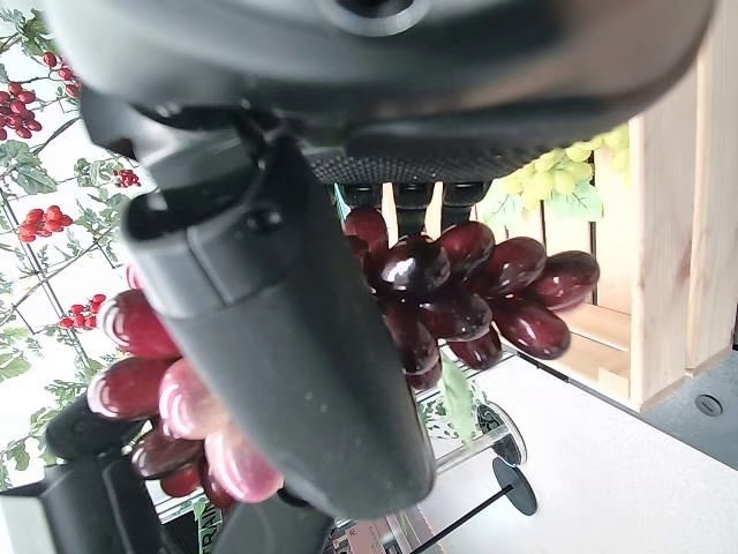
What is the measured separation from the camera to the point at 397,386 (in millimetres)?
81

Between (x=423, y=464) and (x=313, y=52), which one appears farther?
(x=423, y=464)

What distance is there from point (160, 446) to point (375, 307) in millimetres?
96

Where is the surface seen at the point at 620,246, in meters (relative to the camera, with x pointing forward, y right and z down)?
(0.351, 0.255, -0.041)

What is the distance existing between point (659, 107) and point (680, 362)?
0.21 metres

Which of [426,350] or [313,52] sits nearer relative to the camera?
[313,52]

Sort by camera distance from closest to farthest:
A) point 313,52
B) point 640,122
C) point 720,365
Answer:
point 313,52 < point 640,122 < point 720,365

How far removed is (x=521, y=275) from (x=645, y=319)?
0.23m

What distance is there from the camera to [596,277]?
0.12 m

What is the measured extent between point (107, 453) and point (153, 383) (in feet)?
0.21

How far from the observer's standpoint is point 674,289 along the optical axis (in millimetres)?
276

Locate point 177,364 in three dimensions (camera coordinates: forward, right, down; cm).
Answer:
(10.1, -5.5, 2.2)

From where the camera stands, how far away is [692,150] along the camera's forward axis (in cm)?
25.0

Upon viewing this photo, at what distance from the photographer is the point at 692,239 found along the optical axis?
0.27 m

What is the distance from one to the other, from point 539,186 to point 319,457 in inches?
15.58

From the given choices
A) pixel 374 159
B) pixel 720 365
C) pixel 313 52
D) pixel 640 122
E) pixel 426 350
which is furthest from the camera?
pixel 720 365

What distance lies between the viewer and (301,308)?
6.2 cm

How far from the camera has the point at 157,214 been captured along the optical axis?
57 millimetres

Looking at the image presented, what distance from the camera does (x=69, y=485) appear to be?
0.13 m

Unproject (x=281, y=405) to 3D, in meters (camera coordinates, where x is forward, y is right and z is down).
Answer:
(0.068, -0.017, 0.023)

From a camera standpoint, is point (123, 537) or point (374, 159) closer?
point (374, 159)

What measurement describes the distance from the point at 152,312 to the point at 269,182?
0.228 feet

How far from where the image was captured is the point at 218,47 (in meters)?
0.04
